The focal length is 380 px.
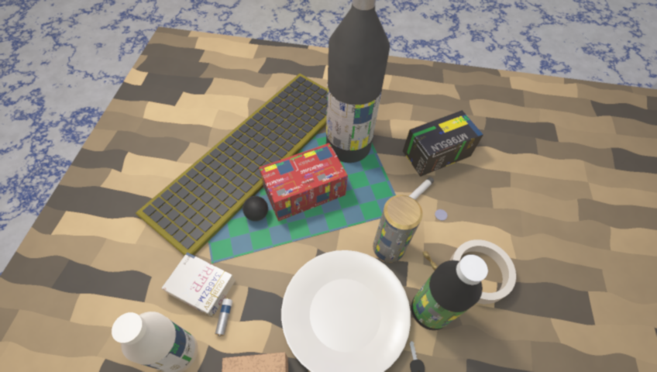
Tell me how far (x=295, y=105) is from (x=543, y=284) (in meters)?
0.55

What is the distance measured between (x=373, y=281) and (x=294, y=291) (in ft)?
0.40

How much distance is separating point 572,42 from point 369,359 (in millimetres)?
2182

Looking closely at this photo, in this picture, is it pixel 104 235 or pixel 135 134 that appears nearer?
pixel 104 235

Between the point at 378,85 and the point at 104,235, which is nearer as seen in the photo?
the point at 378,85

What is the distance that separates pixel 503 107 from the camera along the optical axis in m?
0.80

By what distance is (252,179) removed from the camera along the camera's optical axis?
67.4 cm

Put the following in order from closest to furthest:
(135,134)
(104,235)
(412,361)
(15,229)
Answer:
(412,361)
(104,235)
(135,134)
(15,229)

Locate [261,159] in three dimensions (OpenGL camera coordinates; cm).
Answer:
(-12.3, 4.9, -69.8)

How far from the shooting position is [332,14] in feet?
6.88

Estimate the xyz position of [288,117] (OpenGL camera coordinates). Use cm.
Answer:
(-7.9, 13.6, -75.2)

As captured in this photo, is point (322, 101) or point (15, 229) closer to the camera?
point (322, 101)

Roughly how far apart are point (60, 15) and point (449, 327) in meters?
2.46

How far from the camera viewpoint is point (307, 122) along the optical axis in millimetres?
746

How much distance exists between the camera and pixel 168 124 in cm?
75.8

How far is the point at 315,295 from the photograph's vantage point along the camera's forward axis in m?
0.58

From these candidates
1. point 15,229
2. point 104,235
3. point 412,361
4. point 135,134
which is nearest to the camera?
point 412,361

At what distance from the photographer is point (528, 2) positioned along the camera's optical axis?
219.4 cm

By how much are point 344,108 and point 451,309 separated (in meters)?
0.33

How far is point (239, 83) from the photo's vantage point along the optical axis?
82.2 centimetres

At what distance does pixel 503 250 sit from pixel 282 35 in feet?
5.68

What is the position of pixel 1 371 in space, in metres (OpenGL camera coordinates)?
(-0.449, -0.255, -0.522)

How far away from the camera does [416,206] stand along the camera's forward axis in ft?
1.70
